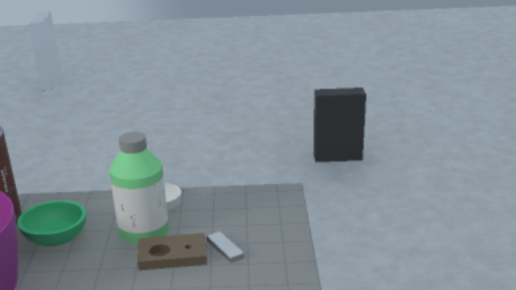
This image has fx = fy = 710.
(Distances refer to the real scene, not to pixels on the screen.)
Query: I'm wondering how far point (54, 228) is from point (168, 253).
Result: 162 mm
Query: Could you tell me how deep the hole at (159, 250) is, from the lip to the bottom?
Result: 10 mm
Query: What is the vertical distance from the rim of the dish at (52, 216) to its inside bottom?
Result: 21 mm
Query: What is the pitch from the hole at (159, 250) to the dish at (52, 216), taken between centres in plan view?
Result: 143 mm
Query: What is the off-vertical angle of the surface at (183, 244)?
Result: 88°
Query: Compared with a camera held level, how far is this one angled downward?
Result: 25°
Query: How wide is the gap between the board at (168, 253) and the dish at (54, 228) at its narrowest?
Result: 70 mm
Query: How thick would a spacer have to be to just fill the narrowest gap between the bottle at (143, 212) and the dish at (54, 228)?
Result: 35 mm
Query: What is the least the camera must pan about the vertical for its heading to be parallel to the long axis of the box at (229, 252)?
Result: 32°
